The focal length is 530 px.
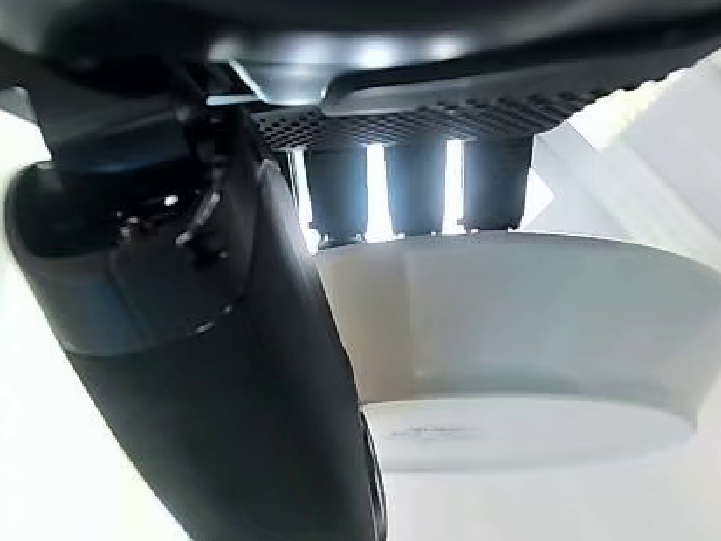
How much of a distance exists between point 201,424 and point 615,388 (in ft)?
0.30

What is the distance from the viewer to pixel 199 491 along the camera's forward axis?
0.234 feet

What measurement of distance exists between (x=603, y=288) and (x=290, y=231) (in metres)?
0.08

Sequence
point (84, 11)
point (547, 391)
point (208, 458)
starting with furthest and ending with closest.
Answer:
point (547, 391), point (208, 458), point (84, 11)

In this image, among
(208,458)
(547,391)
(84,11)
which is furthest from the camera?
(547,391)

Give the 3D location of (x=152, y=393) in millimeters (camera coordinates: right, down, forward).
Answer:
(-25, 15, 63)

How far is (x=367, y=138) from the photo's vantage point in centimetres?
8.4

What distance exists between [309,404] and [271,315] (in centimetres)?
1.5

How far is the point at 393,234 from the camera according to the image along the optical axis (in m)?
0.13

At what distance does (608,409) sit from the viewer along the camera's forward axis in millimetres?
122

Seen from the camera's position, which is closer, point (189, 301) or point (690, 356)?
point (189, 301)

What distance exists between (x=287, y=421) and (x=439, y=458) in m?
0.14

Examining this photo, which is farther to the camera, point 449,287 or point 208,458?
point 449,287

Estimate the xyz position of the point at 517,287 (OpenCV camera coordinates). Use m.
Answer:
(0.034, 0.004, 0.115)

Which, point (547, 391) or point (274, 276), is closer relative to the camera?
point (274, 276)

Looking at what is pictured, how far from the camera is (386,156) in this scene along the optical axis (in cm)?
11.8

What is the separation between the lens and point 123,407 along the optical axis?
2.51 inches

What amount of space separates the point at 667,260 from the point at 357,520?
0.305ft

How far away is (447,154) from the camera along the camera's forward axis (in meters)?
0.12

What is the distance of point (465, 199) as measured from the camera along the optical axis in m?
0.13

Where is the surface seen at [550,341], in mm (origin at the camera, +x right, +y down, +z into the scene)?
(41, 15, 114)

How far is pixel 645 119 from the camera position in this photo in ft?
2.75

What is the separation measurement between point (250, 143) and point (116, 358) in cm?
2.9
